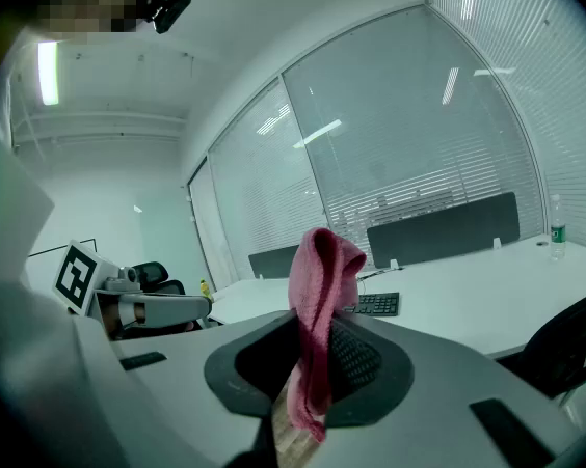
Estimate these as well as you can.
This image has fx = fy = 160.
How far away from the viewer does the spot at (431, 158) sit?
55.3 cm
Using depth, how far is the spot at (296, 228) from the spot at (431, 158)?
94.2 cm
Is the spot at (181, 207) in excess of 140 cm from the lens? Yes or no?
Yes
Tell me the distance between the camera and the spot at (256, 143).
123.8 cm
